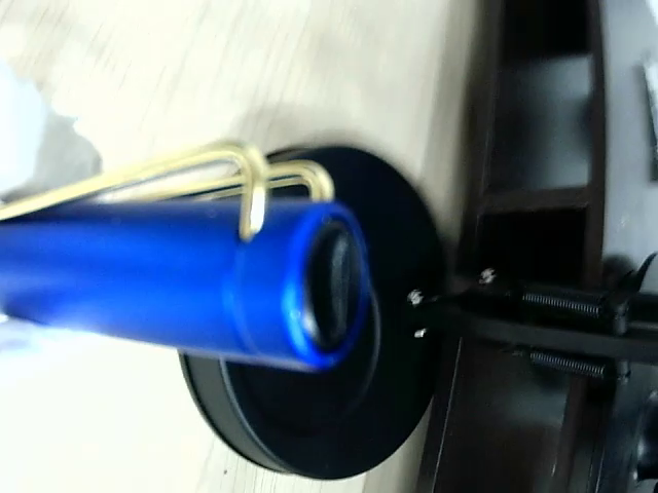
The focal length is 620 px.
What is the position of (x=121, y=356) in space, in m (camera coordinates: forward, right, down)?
(0.181, -0.075, 0.031)

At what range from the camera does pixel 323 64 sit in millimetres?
256

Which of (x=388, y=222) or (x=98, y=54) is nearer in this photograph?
(x=98, y=54)

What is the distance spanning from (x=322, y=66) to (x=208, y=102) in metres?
0.064

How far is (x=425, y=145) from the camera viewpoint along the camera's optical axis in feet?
0.975

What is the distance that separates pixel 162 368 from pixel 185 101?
0.095 metres

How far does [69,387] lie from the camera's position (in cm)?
16.5

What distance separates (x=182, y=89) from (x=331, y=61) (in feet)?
0.261

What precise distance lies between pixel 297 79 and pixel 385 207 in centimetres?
6.6

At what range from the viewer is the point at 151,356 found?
0.189 metres

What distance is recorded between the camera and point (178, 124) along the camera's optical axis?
0.204 meters

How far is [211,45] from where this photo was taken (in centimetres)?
21.6

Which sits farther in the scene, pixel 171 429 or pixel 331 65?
pixel 331 65

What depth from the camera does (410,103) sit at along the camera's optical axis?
0.964ft

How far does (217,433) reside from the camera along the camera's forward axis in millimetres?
200

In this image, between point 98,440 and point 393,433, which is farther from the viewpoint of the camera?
point 393,433

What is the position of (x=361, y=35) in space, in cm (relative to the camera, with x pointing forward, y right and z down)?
(27.5, 0.2, -10.8)

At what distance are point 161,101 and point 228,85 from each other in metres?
0.031

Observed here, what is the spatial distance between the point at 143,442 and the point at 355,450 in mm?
84

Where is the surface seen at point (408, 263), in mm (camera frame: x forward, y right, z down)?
(263, 22, 1)

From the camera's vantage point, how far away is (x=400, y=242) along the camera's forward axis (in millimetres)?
261
